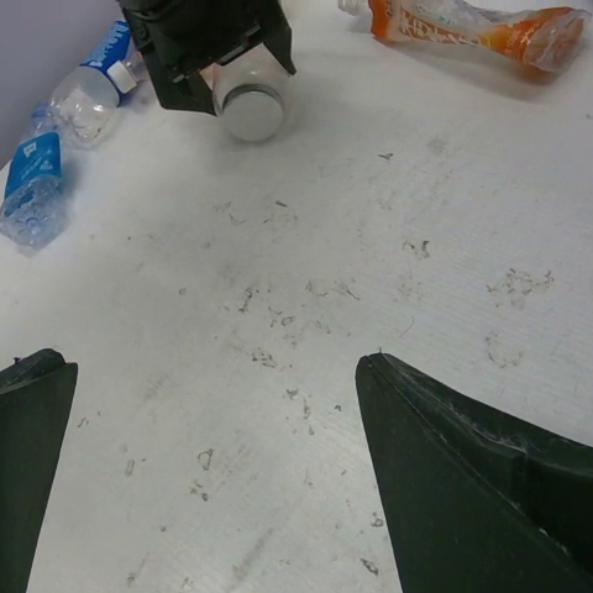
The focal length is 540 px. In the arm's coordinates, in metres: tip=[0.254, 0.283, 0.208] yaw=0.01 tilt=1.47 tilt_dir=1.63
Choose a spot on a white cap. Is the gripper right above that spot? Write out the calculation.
White cap: at (252, 116)
Where the gripper would land: (364, 509)
Error right in the image ≈ -0.044 m
Error up in the image ≈ 0.323 m
Image right, in the arm's axes = (cos(yaw), sin(yaw)) = (cos(0.01), sin(0.01)) = (1.000, 0.010)
Image up, in the arm's axes = (-sin(yaw), cos(yaw)) = (-0.010, 1.000)
Move = error right × image right + error up × image up = -0.044 × (1.000, 0.010) + 0.323 × (-0.010, 1.000) = (-0.047, 0.323) m
New position = tip + move = (0.254, 0.283) + (-0.047, 0.323) = (0.207, 0.606) m
Distance to move = √((-0.047)² + 0.323²) = 0.326 m
Lined up (within 0.02 m)? 0.326 ≥ 0.02, so no
